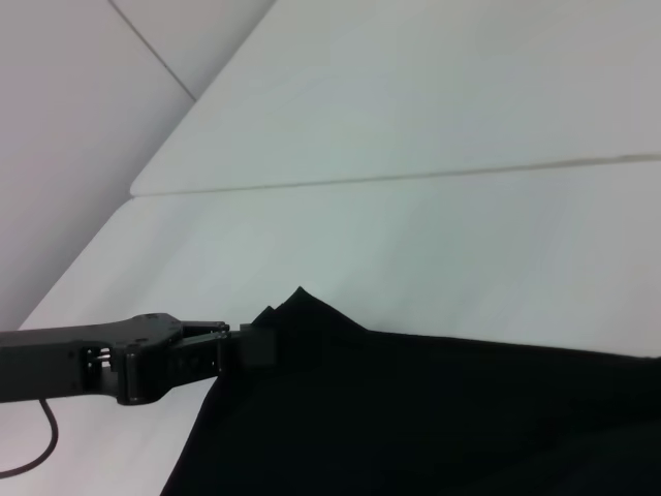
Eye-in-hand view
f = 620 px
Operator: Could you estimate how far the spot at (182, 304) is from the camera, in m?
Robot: about 0.522 metres
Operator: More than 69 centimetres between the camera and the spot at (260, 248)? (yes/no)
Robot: no
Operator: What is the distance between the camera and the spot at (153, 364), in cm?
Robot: about 29.5 centimetres
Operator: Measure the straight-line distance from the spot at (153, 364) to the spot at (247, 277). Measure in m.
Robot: about 0.200 metres
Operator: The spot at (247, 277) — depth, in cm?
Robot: about 49.1 centimetres
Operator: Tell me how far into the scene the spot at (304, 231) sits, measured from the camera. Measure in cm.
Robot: about 48.9 centimetres
